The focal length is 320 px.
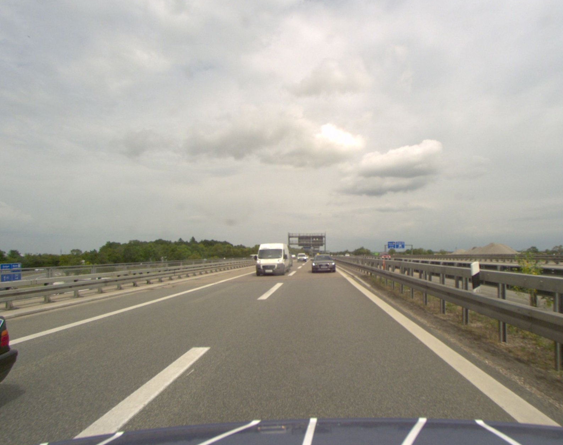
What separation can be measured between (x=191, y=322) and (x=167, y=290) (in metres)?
8.47

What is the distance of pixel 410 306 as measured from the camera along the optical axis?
885cm

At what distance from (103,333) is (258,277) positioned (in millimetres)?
15359

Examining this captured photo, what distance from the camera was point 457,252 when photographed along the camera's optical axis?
1789 inches

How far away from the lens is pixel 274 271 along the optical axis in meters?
22.6

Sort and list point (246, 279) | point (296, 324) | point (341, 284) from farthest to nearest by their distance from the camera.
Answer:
point (246, 279)
point (341, 284)
point (296, 324)

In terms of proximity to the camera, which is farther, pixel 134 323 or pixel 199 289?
pixel 199 289

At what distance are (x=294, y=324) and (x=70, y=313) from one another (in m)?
7.43

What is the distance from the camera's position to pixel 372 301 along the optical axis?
377 inches

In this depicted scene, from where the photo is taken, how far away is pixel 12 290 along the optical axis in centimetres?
1025

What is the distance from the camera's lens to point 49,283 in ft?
38.0

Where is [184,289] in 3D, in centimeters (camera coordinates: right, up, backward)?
(-474, -338, -1638)

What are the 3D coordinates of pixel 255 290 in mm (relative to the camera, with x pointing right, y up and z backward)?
(-1167, -3189, -14924)

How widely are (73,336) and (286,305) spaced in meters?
5.49

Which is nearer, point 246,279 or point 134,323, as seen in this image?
point 134,323

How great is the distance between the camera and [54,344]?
6.64m

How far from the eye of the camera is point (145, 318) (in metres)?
9.02

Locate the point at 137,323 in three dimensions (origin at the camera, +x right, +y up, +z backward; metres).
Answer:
(-3.57, -2.55, -8.27)

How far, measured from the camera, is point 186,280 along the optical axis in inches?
840

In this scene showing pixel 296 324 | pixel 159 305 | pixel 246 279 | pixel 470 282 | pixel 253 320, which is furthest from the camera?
pixel 246 279

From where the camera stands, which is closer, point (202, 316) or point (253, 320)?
point (253, 320)

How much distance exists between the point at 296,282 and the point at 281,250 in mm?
7247

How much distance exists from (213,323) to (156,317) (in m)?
2.13
